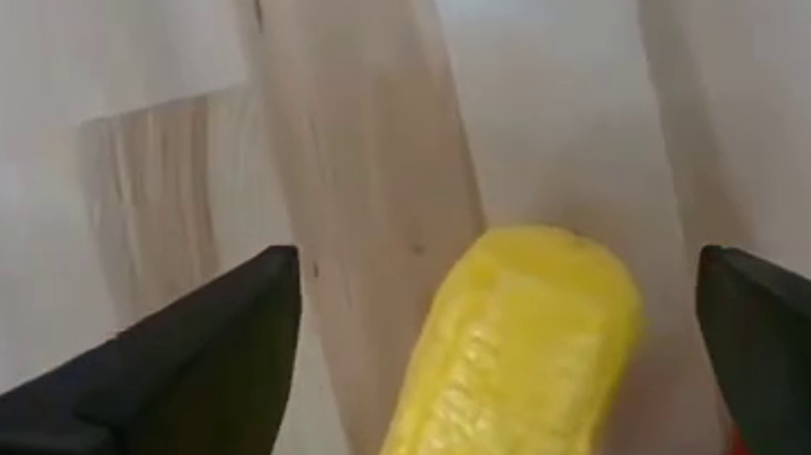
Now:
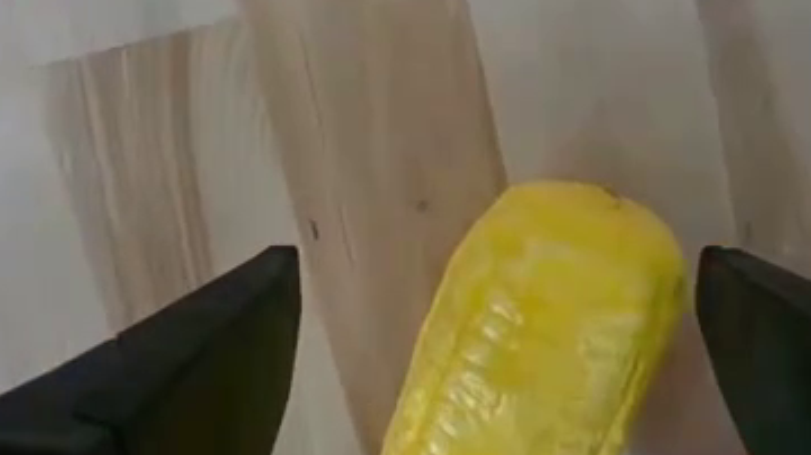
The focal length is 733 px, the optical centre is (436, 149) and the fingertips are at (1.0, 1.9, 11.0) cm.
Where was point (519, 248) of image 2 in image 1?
[496, 282]
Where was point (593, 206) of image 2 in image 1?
[560, 245]
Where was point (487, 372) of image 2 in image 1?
[469, 390]
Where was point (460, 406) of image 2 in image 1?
[446, 422]
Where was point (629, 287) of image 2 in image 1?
[592, 314]
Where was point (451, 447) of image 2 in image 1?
out of view
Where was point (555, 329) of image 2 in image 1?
[527, 352]
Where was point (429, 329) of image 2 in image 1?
[418, 356]
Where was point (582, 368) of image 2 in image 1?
[551, 385]
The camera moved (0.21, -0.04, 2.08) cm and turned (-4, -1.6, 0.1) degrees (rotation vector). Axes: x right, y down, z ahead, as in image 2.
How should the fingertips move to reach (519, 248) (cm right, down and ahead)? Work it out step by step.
Same point in image 1: (496, 282)
Lens distortion: small
Corrected for the turn = (496, 282) rotated by (4, 1.6, -0.1) degrees = (516, 230)
Shift in y = 230 - 248 = -18 px
Pixels from centre = 230 - 149 = 81 px
Depth = (focal length × move down - pixels from centre × move ahead) / shift = (733 × (-0.04) - 81 × 2.08) / (-18) = (-29.32 - 168.48) / (-18) = -197.8 / (-18) = 11.0 cm
Right of the camera = (x - centre x) × depth / focal length = (519 - 436) × 11.0 / 733 = 1.2 cm
Down from the camera = (y - centre y) × depth / focal length = (248 - 149) × 11.0 / 733 = 1.5 cm
Offset = (right, down, depth) - fingertips = (1.2, 1.5, 11.0) - (1.0, 1.9, 11.0) = (0.2, -0.4, 0.0) cm
Would the fingertips close on that exact spot? yes
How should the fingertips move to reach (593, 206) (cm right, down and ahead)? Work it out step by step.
Same point in image 1: (560, 245)
Lens distortion: small
Corrected for the turn = (560, 245) rotated by (4, 1.6, -0.1) degrees = (580, 193)
Shift in x = 580 - 593 = -13 px
Pixels from centre = 580 - 436 = 144 px
Depth = (focal length × move right - pixels from centre × move ahead) / shift = (733 × 0.21 - 144 × 2.08) / (-13) = (153.93 - 299.52) / (-13) = -145.59 / (-13) = 11.2 cm
Right of the camera = (x - centre x) × depth / focal length = (593 - 436) × 11.2 / 733 = 2.4 cm
Down from the camera = (y - centre y) × depth / focal length = (206 - 149) × 11.2 / 733 = 0.9 cm
Offset = (right, down, depth) - fingertips = (2.4, 0.9, 11.2) - (1.0, 1.9, 11.0) = (1.4, -1.0, 0.2) cm
Would the fingertips close on that exact spot? maybe
